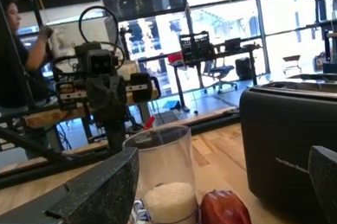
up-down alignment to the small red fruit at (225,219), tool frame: 17.2 centimetres down
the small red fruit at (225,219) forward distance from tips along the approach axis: 16.4 centimetres
